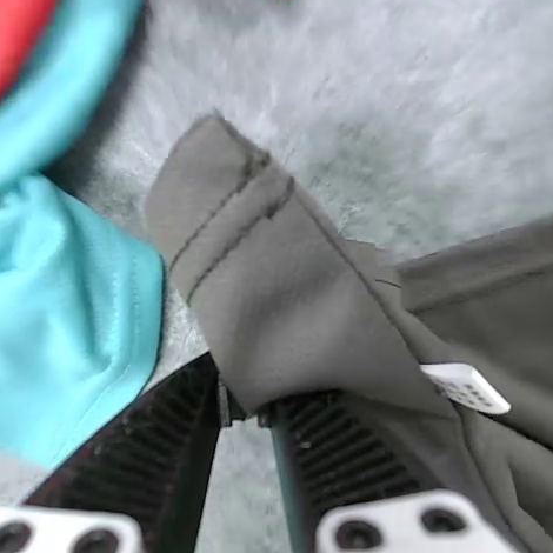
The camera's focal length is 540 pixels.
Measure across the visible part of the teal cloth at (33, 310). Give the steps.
Actual size: about 13.3 cm
Edges: (33, 57), (33, 461)
Size in pixels = 461 - 57 = 404 px
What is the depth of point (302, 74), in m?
0.17
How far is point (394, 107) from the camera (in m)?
0.17
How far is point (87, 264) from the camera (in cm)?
16.0
